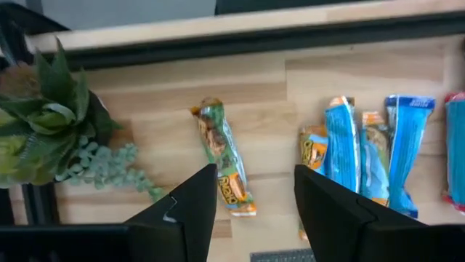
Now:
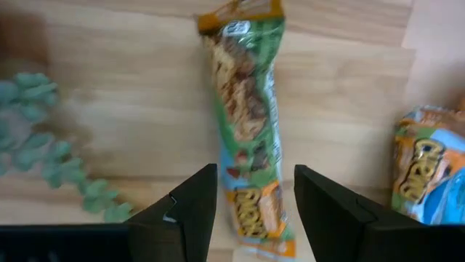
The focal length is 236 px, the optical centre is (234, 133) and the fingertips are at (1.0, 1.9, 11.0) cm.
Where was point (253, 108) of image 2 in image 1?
[218, 141]
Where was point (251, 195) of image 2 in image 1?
[225, 180]
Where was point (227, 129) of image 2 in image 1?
[209, 152]
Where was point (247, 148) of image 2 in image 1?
[219, 158]
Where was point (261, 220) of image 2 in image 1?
[232, 193]
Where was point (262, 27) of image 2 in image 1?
[214, 108]
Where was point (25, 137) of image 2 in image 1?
[126, 171]
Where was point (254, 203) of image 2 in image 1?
[227, 184]
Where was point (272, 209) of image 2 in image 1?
[237, 186]
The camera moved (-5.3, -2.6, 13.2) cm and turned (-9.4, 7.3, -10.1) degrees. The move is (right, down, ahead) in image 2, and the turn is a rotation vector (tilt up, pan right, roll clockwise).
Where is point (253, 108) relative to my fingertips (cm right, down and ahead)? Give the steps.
In image 1: (218, 141)
Lens distortion: small
Without the rotation = (218, 141) rotated by (9.4, -7.3, 10.1) degrees = (189, 96)
Parallax in x = 189 - 253 = -64 px
Pixels from centre = 189 - 234 = -45 px
Depth = (focal length × move right - pixels from centre × move ahead) / parallax = (236 × (-5.3) - (-45) × 13.2) / (-64) = (-1250.8 - (-594)) / (-64) = -656.8 / (-64) = 10.3 cm
Right of the camera = (x - centre x) × depth / focal length = (253 - 234) × 10.3 / 236 = 0.8 cm
Down from the camera = (y - centre y) × depth / focal length = (108 - 133) × 10.3 / 236 = -1.1 cm
Offset = (right, down, depth) - fingertips = (0.8, -1.1, 10.3) - (1.0, 1.9, 11.0) = (-0.2, -3.0, -0.7) cm
If I closed now, would that point be between the fingertips? no
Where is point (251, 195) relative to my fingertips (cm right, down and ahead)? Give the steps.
In image 1: (225, 180)
Lens distortion: small
Without the rotation = (225, 180) rotated by (9.4, -7.3, 10.1) degrees = (190, 136)
Parallax in x = 190 - 251 = -61 px
Pixels from centre = 190 - 234 = -44 px
Depth = (focal length × move right - pixels from centre × move ahead) / parallax = (236 × (-5.3) - (-44) × 13.2) / (-61) = (-1250.8 - (-580.8)) / (-61) = -670 / (-61) = 11.0 cm
Right of the camera = (x - centre x) × depth / focal length = (251 - 234) × 11.0 / 236 = 0.8 cm
Down from the camera = (y - centre y) × depth / focal length = (195 - 133) × 11.0 / 236 = 2.9 cm
Offset = (right, down, depth) - fingertips = (0.8, 2.9, 11.0) - (1.0, 1.9, 11.0) = (-0.2, 1.0, 0.0) cm
If I closed now, would that point be between the fingertips? yes
